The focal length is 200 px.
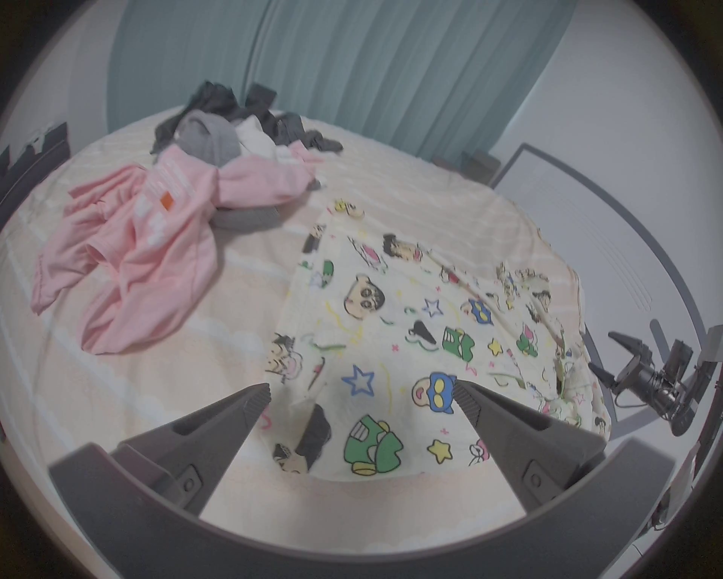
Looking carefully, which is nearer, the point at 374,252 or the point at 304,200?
the point at 374,252

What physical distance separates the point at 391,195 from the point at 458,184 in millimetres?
505

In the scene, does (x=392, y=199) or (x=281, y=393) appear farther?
(x=392, y=199)

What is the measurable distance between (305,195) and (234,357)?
25.9cm

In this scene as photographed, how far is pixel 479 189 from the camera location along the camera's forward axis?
25.34 inches

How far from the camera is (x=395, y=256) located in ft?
0.87

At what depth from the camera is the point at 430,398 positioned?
15.5 cm

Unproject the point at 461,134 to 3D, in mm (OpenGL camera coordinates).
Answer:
(746, 1141, -1103)

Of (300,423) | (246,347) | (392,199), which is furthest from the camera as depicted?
(392,199)

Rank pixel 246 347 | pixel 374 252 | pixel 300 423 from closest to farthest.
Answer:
1. pixel 300 423
2. pixel 246 347
3. pixel 374 252

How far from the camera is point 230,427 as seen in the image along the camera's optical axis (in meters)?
0.06

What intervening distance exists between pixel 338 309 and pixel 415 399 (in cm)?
10.5

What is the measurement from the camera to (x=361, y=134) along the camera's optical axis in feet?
3.60

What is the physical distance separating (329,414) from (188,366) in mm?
111

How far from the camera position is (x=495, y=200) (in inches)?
23.81

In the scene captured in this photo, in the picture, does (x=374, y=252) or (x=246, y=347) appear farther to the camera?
(x=374, y=252)

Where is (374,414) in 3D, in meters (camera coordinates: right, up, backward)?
(0.011, -0.093, -0.132)

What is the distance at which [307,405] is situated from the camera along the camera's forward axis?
0.391 ft

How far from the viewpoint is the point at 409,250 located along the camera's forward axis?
0.921 feet

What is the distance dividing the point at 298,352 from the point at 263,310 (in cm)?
5.0

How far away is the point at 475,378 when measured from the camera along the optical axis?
177 millimetres

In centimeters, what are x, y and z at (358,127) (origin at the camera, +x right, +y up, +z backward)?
(-1.0, 105.9, -105.7)

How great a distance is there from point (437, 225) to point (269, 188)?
0.35m
